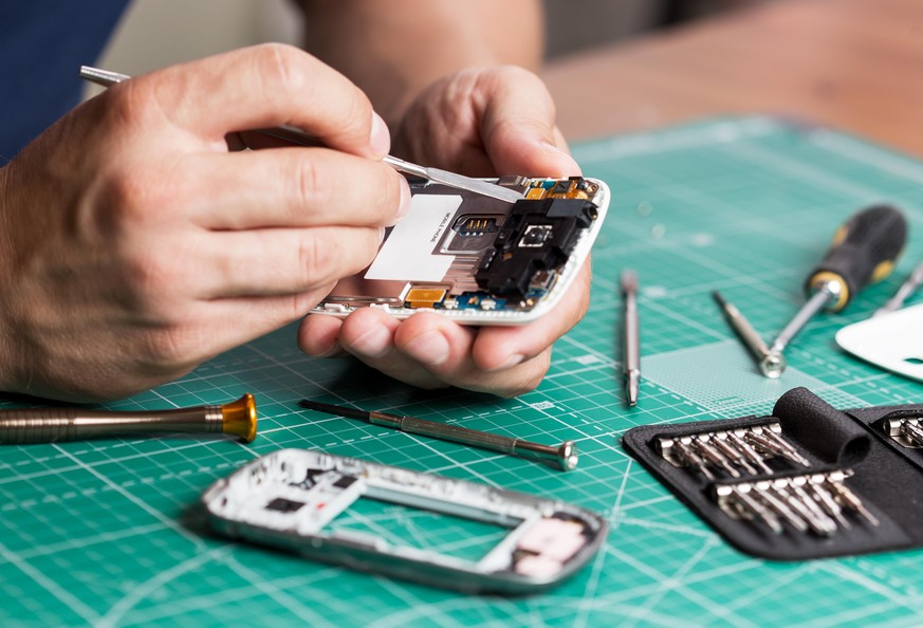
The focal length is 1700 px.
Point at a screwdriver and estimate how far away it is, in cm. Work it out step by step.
Pixel: (846, 271)
Edge pixels: (761, 370), (897, 211)
Apparent size = √((897 − 761)² + (370 − 211)²) = 209 px
Actual size ≈ 8.2 cm
Depth = focal length × actual size ÷ apparent size = 1700 × 8.2 ÷ 209 = 66.7 cm
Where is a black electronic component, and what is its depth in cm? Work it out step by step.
Pixel: (533, 243)
Edge pixels: (482, 289), (584, 200)
Apparent size = √((584 − 482)² + (289 − 200)²) = 135 px
Actual size ≈ 4.2 cm
Depth = focal length × actual size ÷ apparent size = 1700 × 4.2 ÷ 135 = 52.9 cm
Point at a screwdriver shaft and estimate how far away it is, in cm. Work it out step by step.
Pixel: (804, 316)
Edge pixels: (770, 353), (834, 283)
Apparent size = √((834 − 770)² + (353 − 283)²) = 95 px
Actual size ≈ 3.5 cm
Depth = focal length × actual size ÷ apparent size = 1700 × 3.5 ÷ 95 = 62.6 cm
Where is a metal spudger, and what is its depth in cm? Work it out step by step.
Pixel: (312, 142)
Edge pixels: (80, 72), (518, 199)
Apparent size = √((518 − 80)² + (199 − 72)²) = 456 px
Actual size ≈ 14.9 cm
Depth = focal length × actual size ÷ apparent size = 1700 × 14.9 ÷ 456 = 55.5 cm
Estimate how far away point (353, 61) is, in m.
0.833
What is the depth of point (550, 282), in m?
0.524
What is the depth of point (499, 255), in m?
0.539
